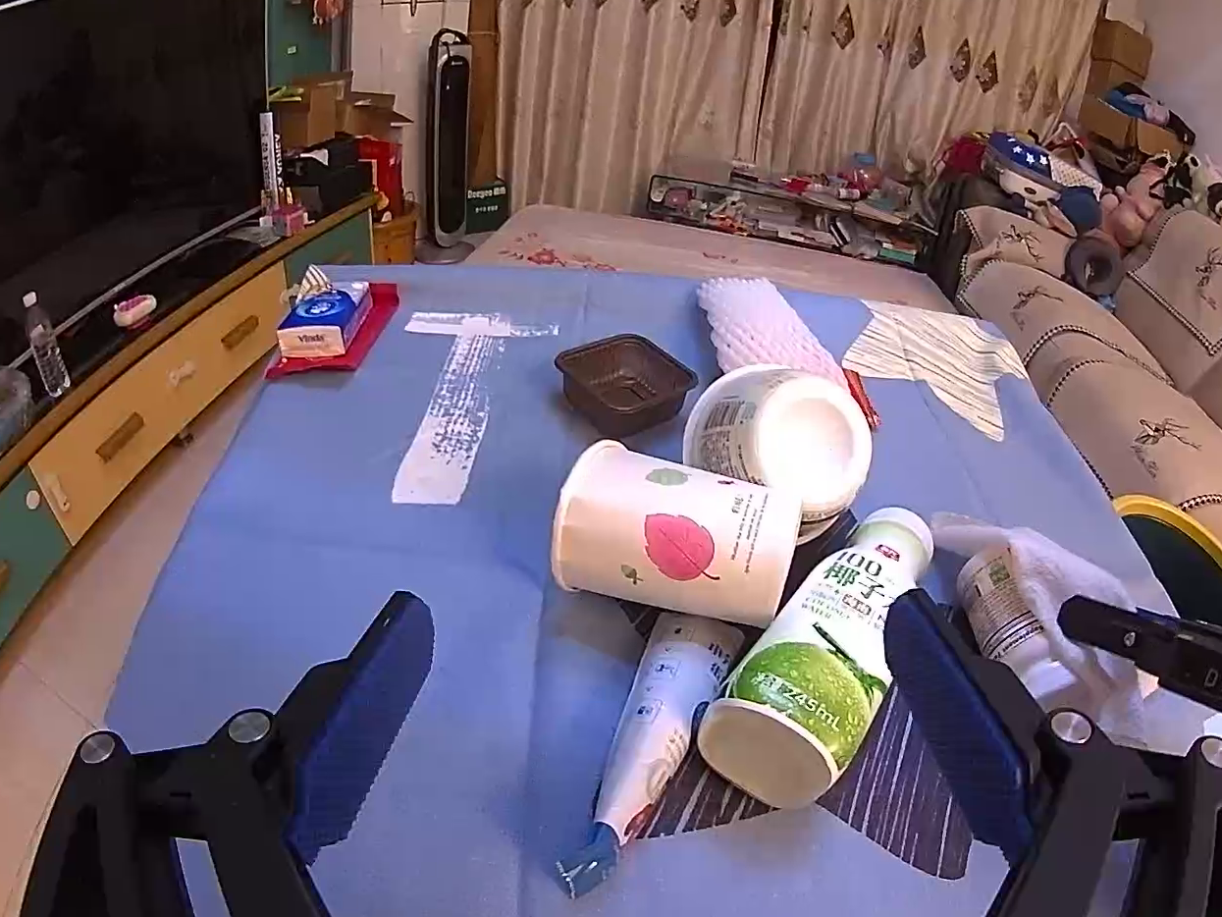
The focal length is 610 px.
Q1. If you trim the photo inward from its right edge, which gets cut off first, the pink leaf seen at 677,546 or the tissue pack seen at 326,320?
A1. The pink leaf.

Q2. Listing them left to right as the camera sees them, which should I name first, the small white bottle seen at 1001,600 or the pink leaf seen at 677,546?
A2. The pink leaf.

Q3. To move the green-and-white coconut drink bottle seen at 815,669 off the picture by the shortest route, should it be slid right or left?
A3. Right.

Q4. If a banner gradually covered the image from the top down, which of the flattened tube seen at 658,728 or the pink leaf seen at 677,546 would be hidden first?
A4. The pink leaf.

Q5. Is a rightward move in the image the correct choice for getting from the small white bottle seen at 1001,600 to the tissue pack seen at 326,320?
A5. No.

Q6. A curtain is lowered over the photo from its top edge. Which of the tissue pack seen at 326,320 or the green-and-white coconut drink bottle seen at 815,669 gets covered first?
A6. The tissue pack.

